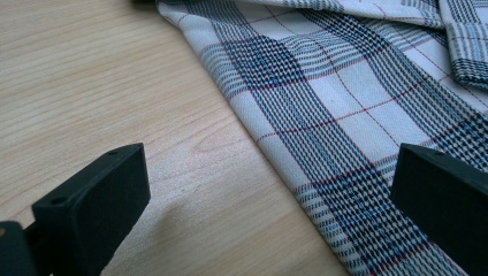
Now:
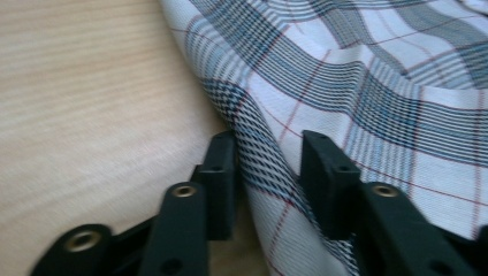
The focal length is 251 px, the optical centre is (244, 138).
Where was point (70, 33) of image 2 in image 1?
[81, 44]
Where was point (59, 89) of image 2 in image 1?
[75, 89]
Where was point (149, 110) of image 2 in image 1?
[152, 96]
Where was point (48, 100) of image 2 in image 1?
[67, 99]
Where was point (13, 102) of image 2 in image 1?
[39, 104]
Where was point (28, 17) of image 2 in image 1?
[46, 37]
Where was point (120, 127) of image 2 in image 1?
[128, 112]
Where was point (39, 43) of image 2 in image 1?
[56, 55]
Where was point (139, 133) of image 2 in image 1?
[146, 116]
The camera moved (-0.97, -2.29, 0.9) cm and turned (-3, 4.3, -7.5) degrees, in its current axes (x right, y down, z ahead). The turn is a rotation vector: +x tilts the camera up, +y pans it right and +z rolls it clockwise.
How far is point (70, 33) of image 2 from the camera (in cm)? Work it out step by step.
Same point in image 1: (81, 44)
Lens distortion: small
With the camera's turn undone = (81, 44) rotated by (3, -4.3, 7.5) degrees = (64, 0)
Parallax in y = 0 - 33 = -33 px
Pixels from centre = 0 - 138 = -138 px
Depth = (focal length × move down - pixels from centre × move ahead) / parallax = (251 × (-2.29) - (-138) × 0.9) / (-33) = (-574.79 - (-124.2)) / (-33) = -450.59 / (-33) = 13.7 cm
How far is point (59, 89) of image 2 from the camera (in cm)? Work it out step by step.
Same point in image 1: (75, 89)
Lens distortion: small
With the camera's turn undone = (75, 89) rotated by (3, -4.3, 7.5) degrees = (53, 47)
Parallax in y = 47 - 89 = -42 px
Pixels from centre = 47 - 138 = -91 px
Depth = (focal length × move down - pixels from centre × move ahead) / parallax = (251 × (-2.29) - (-91) × 0.9) / (-42) = (-574.79 - (-81.9)) / (-42) = -492.89 / (-42) = 11.7 cm
